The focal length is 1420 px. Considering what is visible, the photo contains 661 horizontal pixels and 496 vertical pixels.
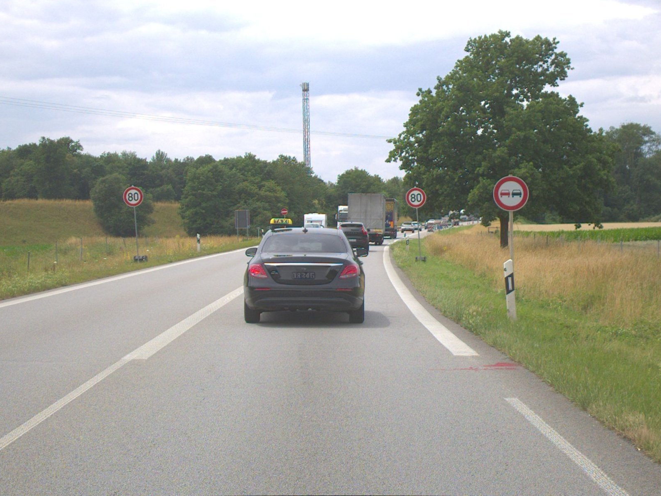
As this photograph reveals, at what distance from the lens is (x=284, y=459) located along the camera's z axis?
900cm

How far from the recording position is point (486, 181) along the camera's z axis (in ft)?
240

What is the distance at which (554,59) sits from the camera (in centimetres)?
7696

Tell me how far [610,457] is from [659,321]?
50.6 feet

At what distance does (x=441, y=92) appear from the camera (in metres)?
74.5

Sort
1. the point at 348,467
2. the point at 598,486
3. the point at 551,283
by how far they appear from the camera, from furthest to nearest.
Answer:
the point at 551,283, the point at 348,467, the point at 598,486

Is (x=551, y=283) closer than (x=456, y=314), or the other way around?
(x=456, y=314)

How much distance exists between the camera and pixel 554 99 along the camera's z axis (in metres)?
73.1

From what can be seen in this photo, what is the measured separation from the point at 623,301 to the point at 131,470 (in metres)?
20.2

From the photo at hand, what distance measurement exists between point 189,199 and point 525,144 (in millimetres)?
24687

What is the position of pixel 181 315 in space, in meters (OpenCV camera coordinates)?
(-2.45, 1.11, 23.37)

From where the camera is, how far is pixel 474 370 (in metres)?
14.5

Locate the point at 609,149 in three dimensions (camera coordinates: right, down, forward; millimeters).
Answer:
(14892, -5235, 75630)

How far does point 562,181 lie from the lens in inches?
2860

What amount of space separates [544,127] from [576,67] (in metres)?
6.05

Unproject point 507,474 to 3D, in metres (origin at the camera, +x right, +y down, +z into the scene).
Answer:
(1.08, 1.37, 8.67)

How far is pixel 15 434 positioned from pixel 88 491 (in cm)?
230

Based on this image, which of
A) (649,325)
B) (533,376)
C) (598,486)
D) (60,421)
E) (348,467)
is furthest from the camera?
(649,325)

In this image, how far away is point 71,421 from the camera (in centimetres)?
1065

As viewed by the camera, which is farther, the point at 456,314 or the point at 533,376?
the point at 456,314

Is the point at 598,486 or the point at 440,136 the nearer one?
the point at 598,486

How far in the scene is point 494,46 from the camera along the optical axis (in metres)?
76.2

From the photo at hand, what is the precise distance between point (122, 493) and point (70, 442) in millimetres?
1872
